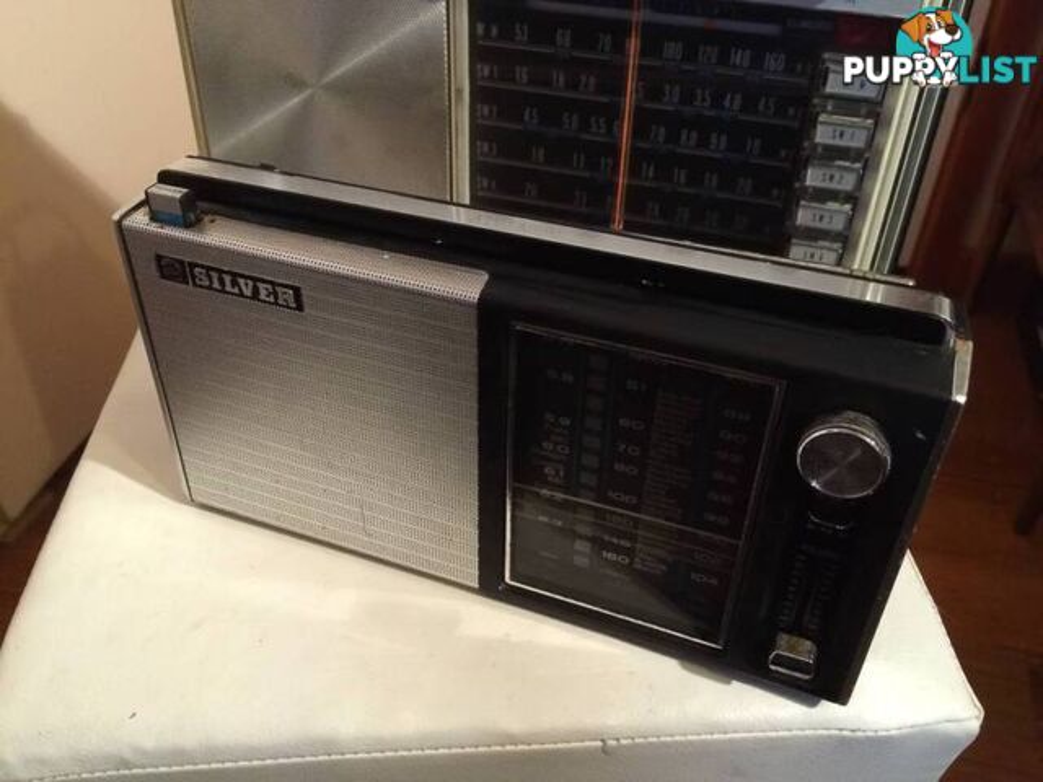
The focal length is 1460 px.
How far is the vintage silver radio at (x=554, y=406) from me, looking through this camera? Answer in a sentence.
It's about 0.421 m away.

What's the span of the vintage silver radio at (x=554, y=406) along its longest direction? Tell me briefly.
0.235 m or so.

